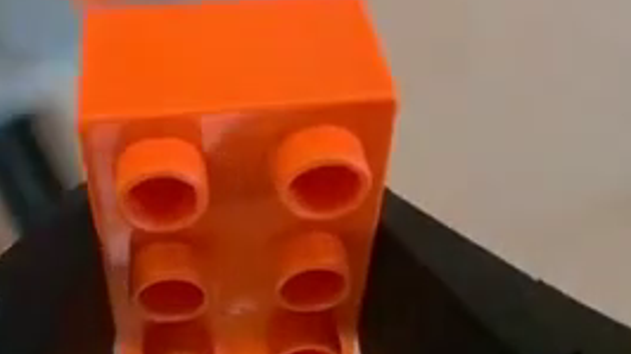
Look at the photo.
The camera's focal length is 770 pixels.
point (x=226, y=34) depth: 0.081 metres
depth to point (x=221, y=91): 0.074 metres
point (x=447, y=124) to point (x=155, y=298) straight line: 0.179 metres
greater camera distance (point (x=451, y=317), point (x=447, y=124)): point (x=447, y=124)
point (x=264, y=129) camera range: 0.075 metres
